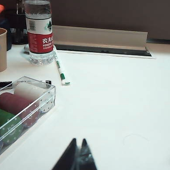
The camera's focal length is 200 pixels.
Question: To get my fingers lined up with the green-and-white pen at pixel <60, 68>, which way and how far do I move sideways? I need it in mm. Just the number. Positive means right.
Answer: -90

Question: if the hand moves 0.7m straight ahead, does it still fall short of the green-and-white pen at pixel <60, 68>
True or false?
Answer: False

